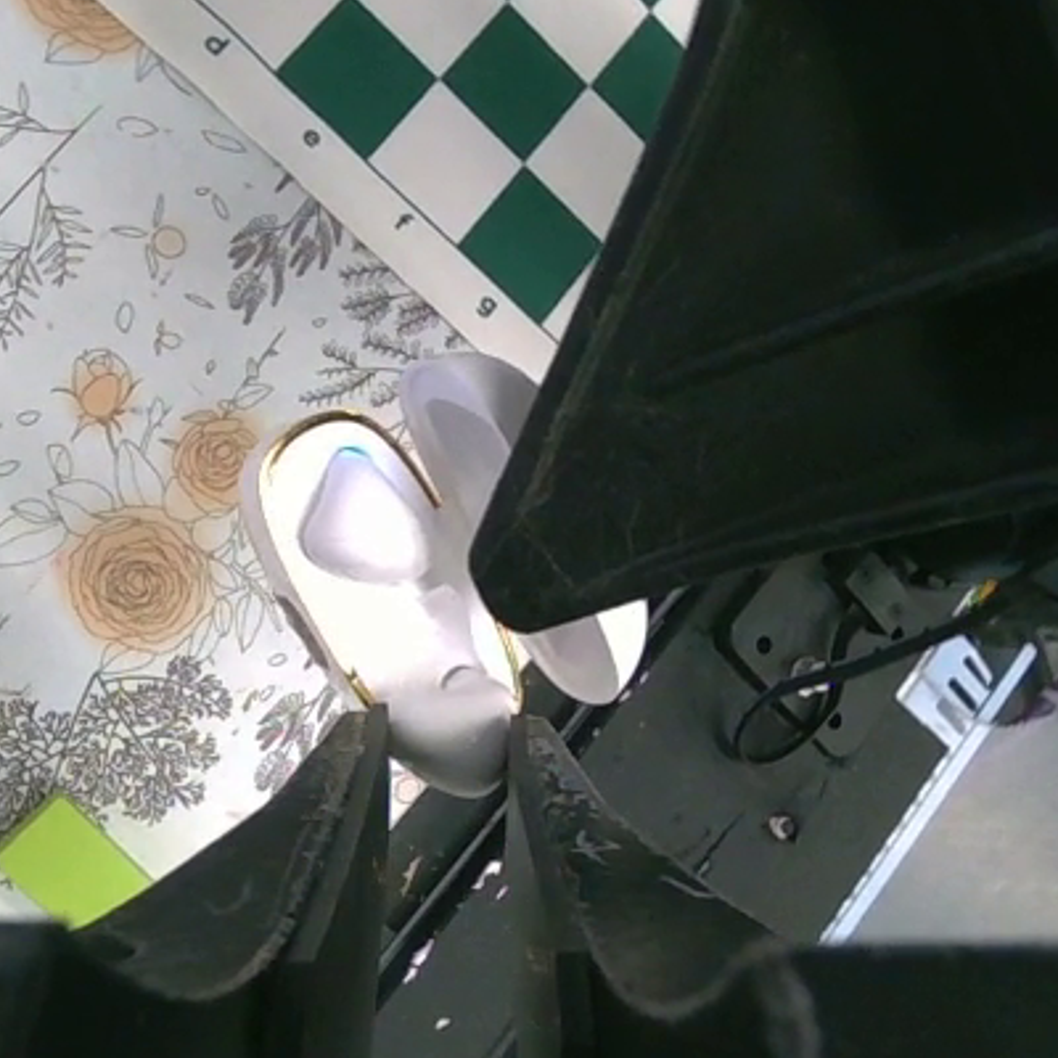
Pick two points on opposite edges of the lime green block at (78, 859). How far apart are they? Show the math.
Physical size ≈ 2.5 cm
Edge pixels: (38, 900), (105, 833)
Apparent size = √((105 − 38)² + (900 − 833)²) = 95 px
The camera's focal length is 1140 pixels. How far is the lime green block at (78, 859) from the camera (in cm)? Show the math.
Depth = focal length × physical size ÷ apparent size = 1140 × 2.5 ÷ 95 = 30.0 cm
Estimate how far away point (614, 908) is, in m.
0.083
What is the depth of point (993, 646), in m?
0.436
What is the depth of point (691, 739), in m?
0.388
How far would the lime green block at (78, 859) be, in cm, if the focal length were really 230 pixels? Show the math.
Depth = focal length × physical size ÷ apparent size = 230 × 2.5 ÷ 95 = 6.1 cm
